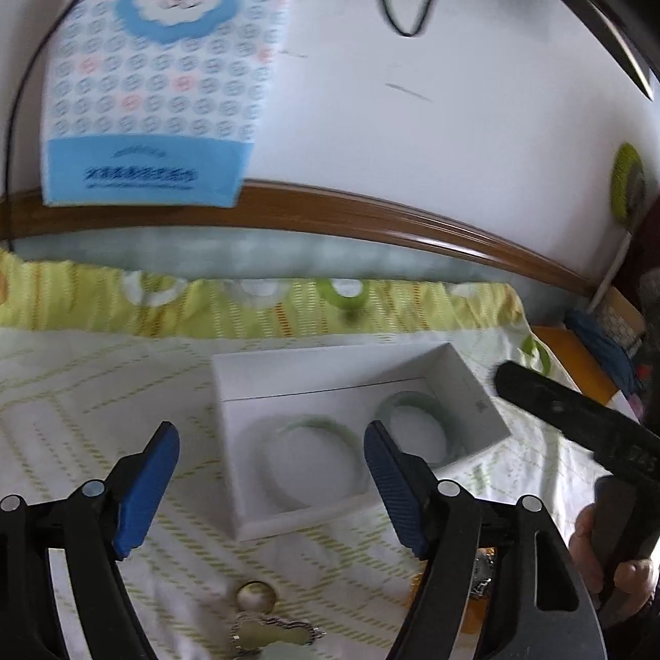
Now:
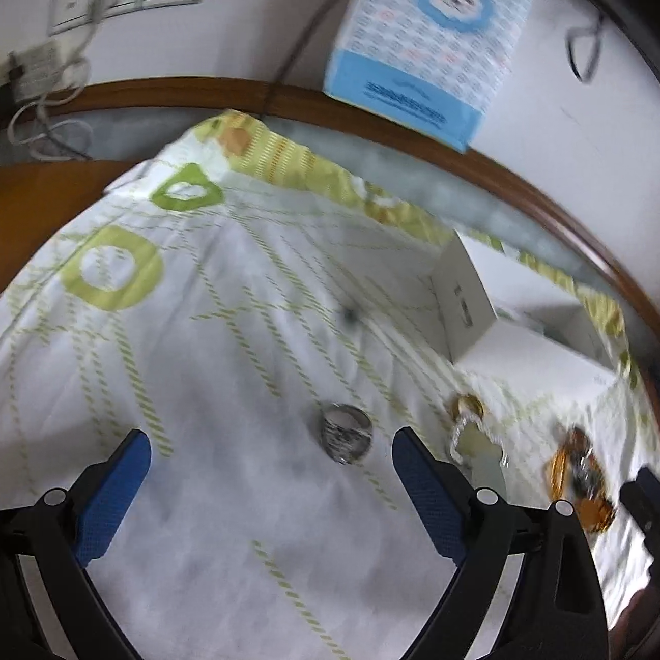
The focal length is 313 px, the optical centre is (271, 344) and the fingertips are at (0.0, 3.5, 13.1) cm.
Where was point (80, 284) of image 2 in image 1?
out of view
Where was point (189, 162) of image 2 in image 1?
out of view
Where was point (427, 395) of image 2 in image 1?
[196, 596]
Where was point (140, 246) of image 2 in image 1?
out of view
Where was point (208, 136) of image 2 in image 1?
out of view
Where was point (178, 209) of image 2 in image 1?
out of view
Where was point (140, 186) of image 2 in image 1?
out of view
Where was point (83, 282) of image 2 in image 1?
out of view
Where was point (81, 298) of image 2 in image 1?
out of view
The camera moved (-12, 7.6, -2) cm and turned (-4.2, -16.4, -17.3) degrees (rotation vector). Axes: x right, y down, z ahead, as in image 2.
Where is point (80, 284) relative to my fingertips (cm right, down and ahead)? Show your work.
Match in image 1: out of view, so can't triangulate
Depth by eye ≈ 14.4 cm
Right of the camera ≈ -10.3 cm
Down from the camera ≈ -3.2 cm
From the fingertips = (right, down, depth) - fingertips = (-10.3, -3.2, 14.4) - (0.0, 3.5, 13.1) = (-10.3, -6.7, 1.3) cm
Between the fingers? no
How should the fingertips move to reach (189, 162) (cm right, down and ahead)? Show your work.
Match in image 1: out of view, so can't triangulate
Depth by eye ≈ 22.1 cm
Right of the camera ≈ -6.8 cm
Down from the camera ≈ -15.1 cm
From the fingertips = (right, down, depth) - fingertips = (-6.8, -15.1, 22.1) - (0.0, 3.5, 13.1) = (-6.8, -18.6, 9.0) cm
Between the fingers? no
